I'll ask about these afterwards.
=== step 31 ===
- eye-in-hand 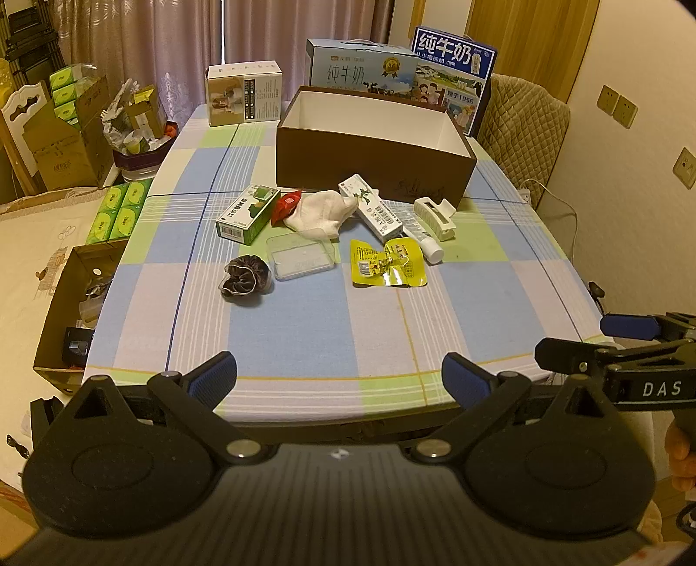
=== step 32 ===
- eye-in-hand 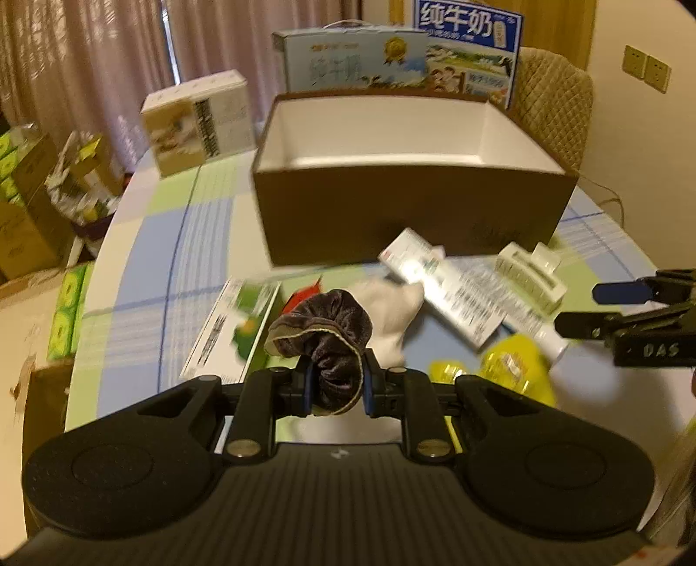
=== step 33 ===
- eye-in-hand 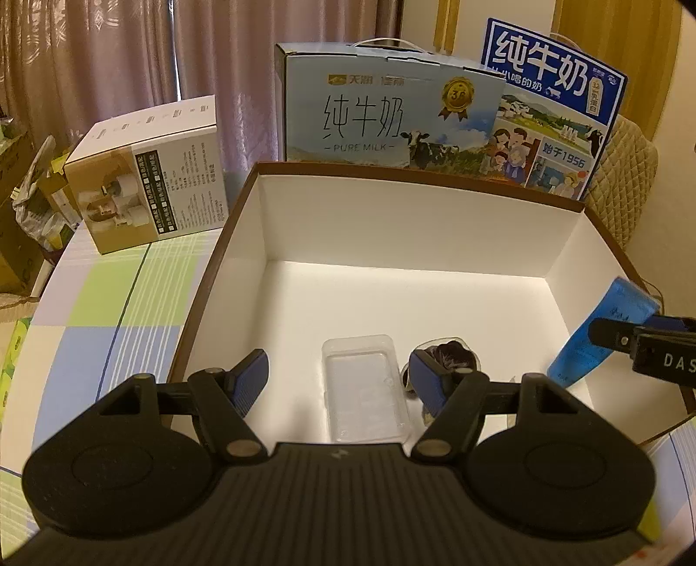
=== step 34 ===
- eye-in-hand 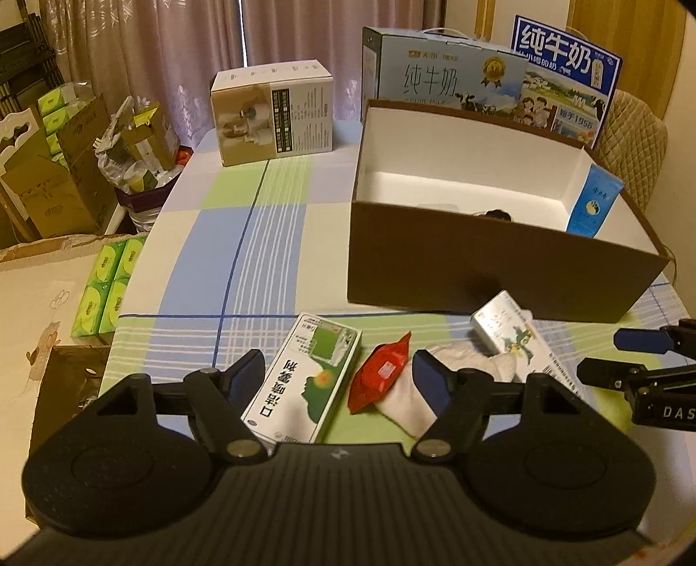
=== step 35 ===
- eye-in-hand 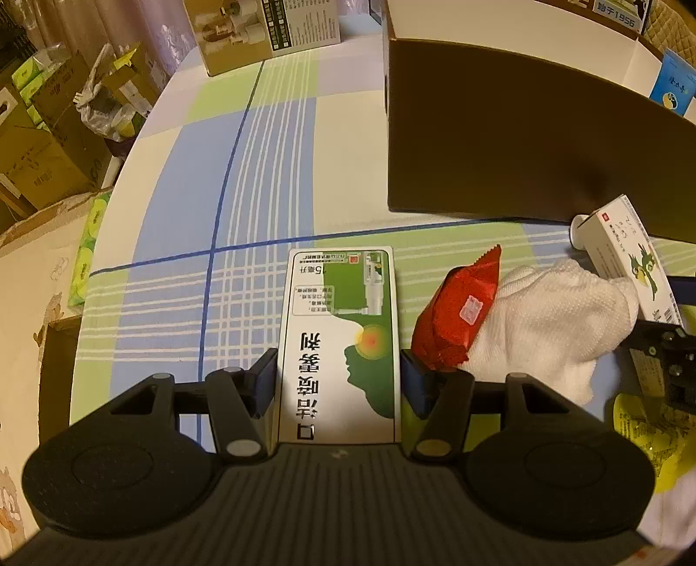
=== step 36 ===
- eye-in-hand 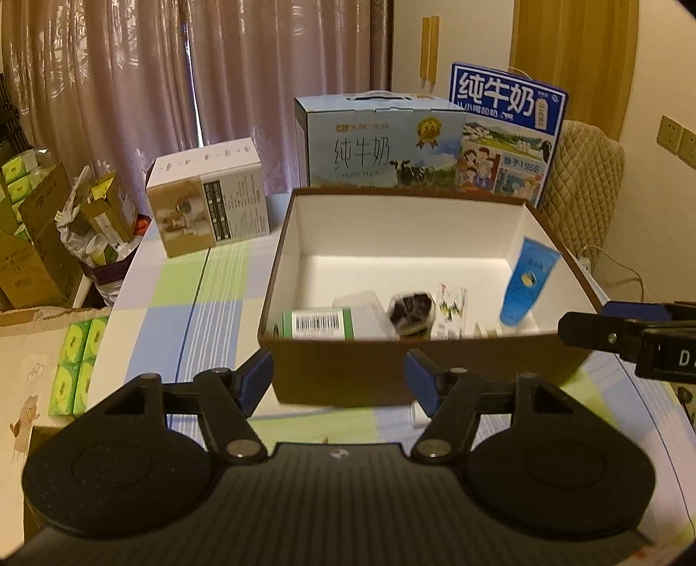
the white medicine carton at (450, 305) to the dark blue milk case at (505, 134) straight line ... 370mm
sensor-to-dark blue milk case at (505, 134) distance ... 508mm
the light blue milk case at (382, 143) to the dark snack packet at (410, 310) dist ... 272mm
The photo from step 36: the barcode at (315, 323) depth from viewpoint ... 253mm
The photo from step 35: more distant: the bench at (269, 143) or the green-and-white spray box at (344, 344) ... the bench
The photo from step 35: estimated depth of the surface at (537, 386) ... 78mm
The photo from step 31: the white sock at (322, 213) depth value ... 475mm
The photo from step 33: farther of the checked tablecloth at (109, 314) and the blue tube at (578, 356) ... the checked tablecloth
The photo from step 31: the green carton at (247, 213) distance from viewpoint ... 463mm
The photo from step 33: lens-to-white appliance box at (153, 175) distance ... 289mm
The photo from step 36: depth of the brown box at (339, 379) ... 274mm
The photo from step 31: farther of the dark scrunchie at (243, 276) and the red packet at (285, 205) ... the red packet
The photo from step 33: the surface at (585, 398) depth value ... 237mm
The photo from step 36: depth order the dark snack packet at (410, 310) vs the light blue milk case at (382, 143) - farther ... the light blue milk case
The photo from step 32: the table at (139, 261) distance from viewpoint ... 359mm
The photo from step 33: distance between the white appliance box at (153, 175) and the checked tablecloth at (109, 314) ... 152mm
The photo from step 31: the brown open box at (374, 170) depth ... 524mm
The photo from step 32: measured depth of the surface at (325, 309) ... 144mm
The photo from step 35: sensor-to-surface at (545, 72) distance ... 102mm
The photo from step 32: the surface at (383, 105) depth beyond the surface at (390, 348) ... 188mm
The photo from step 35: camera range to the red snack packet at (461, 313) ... 137mm
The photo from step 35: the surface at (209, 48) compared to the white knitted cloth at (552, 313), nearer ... the white knitted cloth at (552, 313)
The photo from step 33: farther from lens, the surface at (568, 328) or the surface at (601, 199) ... the surface at (601, 199)
